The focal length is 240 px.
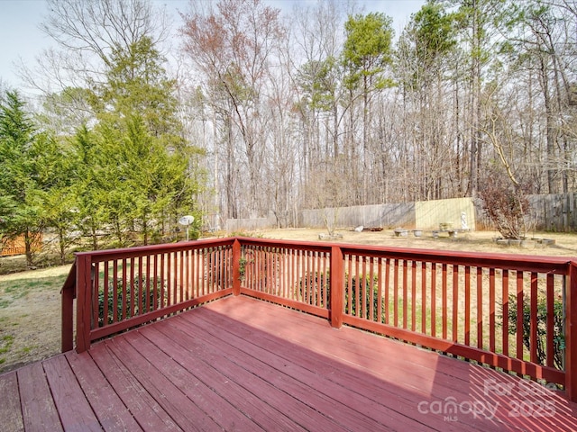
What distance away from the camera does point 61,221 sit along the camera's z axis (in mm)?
7043

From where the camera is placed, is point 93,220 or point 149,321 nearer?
point 149,321

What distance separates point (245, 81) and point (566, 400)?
17143 millimetres

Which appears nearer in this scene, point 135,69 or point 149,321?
point 149,321

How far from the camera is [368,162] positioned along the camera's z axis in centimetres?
1608

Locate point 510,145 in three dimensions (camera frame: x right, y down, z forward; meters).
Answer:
(7.14, -2.27, 7.87)

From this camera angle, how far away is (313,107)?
54.5 ft

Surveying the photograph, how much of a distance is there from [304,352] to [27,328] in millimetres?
3891

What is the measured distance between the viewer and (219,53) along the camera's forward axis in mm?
13734

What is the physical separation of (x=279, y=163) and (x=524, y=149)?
43.0 ft

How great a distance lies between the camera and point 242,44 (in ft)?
46.1

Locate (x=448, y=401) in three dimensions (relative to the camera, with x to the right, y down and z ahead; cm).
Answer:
(98, 114, 150)

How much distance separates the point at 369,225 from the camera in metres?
14.1

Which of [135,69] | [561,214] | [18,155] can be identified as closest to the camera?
[18,155]

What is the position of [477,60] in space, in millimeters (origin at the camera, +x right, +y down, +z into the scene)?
(8977, -7392, 11641)

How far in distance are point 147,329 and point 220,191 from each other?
53.2 feet

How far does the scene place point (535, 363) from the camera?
5.43ft

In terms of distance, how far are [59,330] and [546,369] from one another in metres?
5.04

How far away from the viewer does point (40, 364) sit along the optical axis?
1.96m

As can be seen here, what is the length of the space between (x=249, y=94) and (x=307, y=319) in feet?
52.0

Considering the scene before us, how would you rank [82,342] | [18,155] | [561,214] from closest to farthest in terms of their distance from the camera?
[82,342], [18,155], [561,214]

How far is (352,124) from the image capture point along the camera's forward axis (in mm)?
16016

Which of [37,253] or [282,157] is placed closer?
[37,253]
